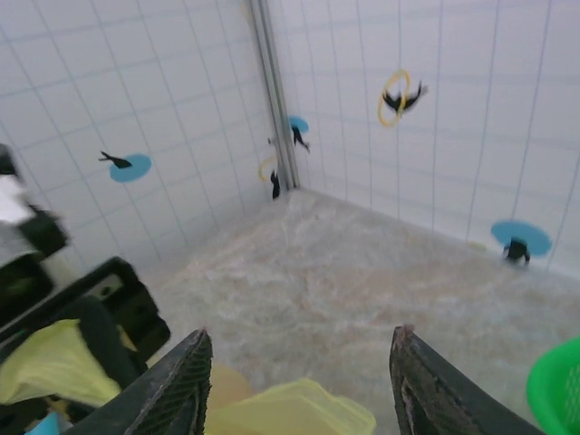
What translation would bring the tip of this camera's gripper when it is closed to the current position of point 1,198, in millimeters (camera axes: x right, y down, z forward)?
(-131, -44, 60)

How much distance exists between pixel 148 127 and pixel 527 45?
65.2 centimetres

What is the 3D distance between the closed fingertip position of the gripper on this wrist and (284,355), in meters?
0.422

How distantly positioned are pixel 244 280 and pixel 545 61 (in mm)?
554

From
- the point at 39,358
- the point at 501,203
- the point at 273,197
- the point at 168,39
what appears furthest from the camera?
the point at 273,197

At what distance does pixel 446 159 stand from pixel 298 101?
14.94 inches

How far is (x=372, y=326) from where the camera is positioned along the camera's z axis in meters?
0.505

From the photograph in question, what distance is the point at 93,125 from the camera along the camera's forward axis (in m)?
0.648

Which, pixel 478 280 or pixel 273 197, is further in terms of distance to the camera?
pixel 273 197

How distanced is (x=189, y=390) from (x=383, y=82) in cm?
65.6

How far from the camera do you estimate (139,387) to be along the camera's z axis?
6.4cm

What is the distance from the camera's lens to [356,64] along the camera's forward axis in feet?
2.187

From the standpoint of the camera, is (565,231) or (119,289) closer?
(119,289)

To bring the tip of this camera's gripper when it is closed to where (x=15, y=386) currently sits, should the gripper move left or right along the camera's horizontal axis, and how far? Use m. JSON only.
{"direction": "left", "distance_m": 0.121}

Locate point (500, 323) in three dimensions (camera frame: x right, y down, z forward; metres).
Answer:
(0.277, 0.142, 0.470)

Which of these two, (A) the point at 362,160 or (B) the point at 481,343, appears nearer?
(B) the point at 481,343

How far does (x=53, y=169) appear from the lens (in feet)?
2.057

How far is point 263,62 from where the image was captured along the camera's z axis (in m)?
0.815

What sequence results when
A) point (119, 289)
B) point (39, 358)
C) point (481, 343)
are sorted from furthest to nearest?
point (481, 343) → point (119, 289) → point (39, 358)

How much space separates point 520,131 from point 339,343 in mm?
397

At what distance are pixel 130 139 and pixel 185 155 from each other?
0.120 m

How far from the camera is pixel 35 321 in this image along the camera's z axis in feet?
0.602

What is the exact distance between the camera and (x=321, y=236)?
725 millimetres

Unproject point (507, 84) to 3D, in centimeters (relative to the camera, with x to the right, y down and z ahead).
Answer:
(29.9, -18.7, 49.1)

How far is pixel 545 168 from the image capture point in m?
0.500

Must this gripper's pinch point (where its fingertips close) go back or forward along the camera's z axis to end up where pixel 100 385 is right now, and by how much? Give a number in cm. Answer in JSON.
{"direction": "forward", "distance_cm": 6.4}

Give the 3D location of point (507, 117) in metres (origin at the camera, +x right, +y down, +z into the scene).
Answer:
(0.311, -0.146, 0.508)
